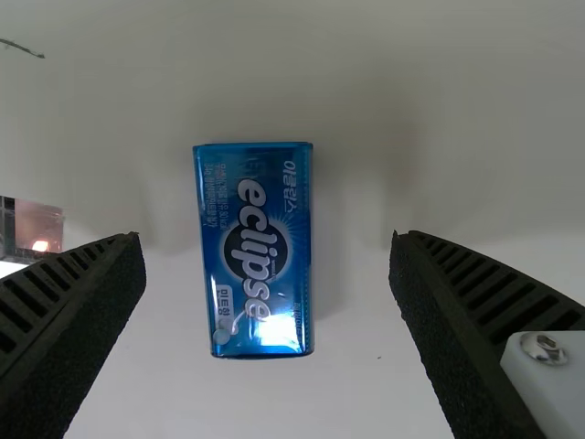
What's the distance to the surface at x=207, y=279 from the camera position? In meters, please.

Depth: 0.123 meters.

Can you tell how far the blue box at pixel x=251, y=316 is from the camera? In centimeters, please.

The depth is 12.5 centimeters.

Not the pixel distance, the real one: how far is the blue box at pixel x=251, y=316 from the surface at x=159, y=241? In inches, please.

Looks like 2.0 inches.

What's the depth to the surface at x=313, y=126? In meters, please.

The depth is 0.134 meters.

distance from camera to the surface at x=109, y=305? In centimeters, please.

Its depth is about 9.1 centimeters.

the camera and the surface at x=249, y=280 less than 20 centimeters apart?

Yes.

